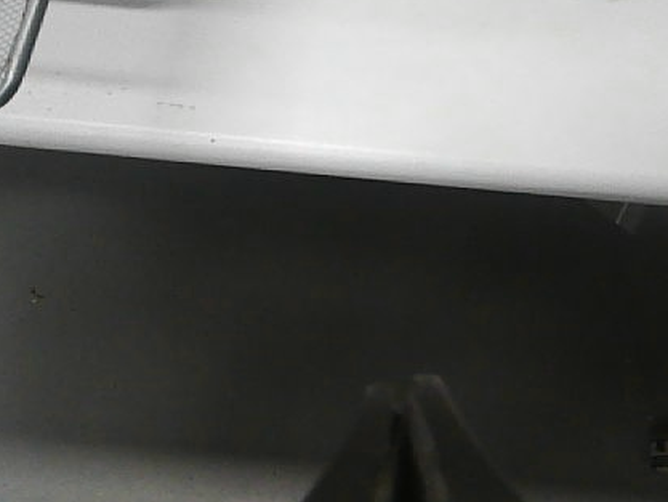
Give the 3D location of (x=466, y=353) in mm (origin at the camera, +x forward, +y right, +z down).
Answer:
(1130, 192, 148)

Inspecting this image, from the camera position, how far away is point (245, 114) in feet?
1.43

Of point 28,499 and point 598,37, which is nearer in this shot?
point 598,37

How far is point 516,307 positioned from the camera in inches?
45.35

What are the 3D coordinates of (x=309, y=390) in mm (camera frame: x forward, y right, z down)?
(1124, -33, 196)

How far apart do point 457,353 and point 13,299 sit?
649 mm

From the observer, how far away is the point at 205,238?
1.22 metres

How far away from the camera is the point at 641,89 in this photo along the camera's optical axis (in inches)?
16.95

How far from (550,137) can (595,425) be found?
0.77 metres

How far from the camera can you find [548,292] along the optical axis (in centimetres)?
115.6

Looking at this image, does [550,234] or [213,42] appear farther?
[550,234]

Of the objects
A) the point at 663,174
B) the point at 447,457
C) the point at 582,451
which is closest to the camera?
the point at 447,457

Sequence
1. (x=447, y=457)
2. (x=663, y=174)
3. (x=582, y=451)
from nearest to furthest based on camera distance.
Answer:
(x=447, y=457) → (x=663, y=174) → (x=582, y=451)

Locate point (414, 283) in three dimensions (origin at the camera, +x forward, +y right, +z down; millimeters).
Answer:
(1173, 120, 48)

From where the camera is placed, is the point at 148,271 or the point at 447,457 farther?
the point at 148,271

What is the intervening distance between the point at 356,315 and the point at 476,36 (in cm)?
74.4

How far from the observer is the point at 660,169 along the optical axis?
0.41 meters

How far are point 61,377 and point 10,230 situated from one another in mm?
251

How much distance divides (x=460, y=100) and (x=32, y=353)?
912mm

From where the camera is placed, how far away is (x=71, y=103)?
0.44 meters

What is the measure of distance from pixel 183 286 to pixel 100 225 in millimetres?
166

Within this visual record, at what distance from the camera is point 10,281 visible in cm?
120.9

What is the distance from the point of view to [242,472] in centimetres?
108.6
